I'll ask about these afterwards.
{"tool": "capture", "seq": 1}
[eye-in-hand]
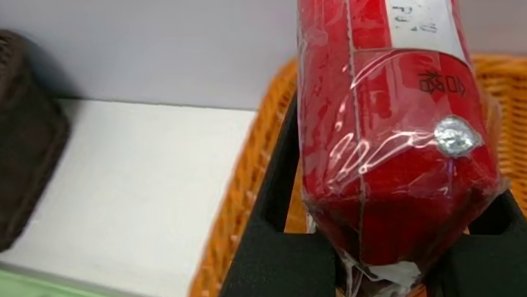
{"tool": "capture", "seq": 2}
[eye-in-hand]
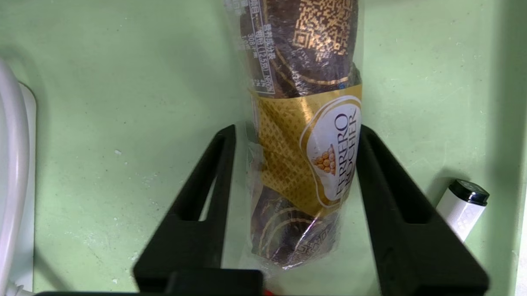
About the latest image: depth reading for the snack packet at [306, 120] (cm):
9.0
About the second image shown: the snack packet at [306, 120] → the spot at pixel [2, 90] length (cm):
12.2
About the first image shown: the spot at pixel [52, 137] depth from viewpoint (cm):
45.0
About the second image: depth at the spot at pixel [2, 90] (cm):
11.4
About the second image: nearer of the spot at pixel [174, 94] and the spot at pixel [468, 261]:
spot at pixel [468, 261]
